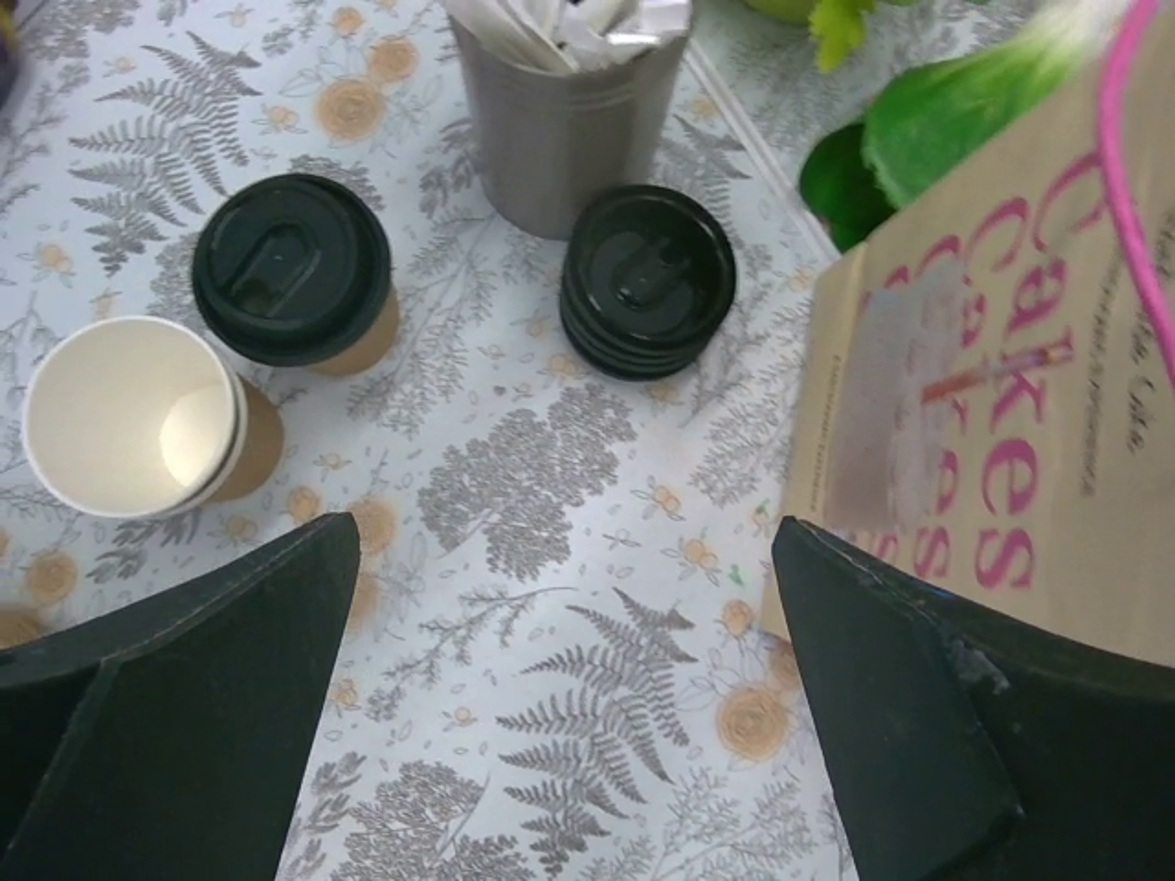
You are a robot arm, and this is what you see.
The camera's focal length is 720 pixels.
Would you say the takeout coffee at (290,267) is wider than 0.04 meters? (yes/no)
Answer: yes
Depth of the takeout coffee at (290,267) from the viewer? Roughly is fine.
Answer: around 0.31 meters
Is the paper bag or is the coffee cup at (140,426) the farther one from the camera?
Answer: the coffee cup
